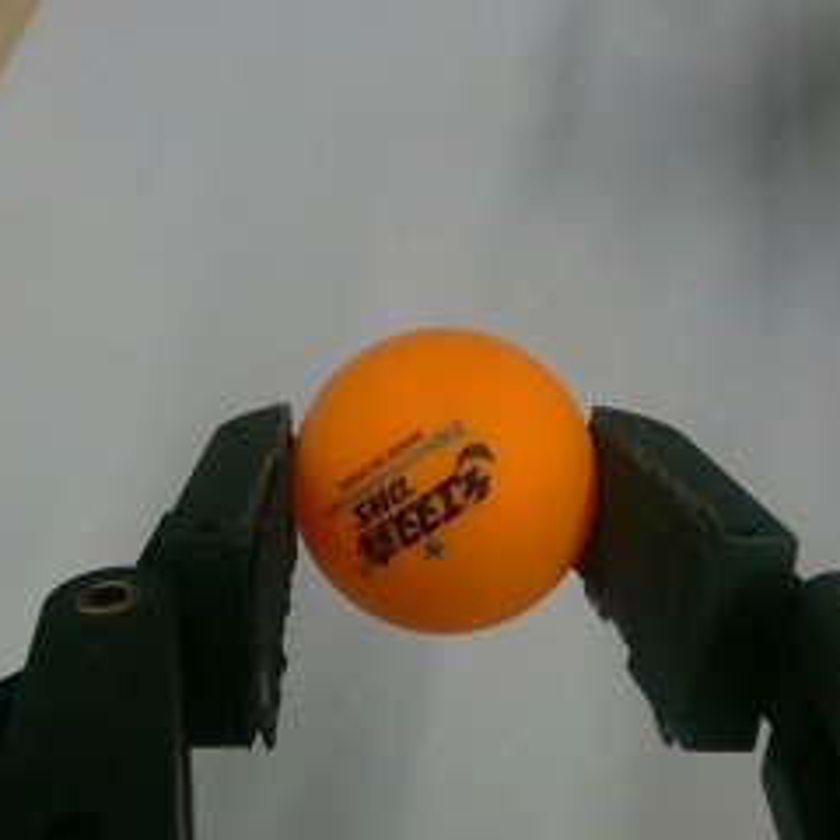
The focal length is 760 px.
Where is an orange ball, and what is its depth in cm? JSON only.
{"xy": [442, 463], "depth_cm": 7.7}
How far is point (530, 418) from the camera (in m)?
0.080
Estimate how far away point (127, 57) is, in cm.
38.2
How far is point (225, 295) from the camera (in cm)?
30.7
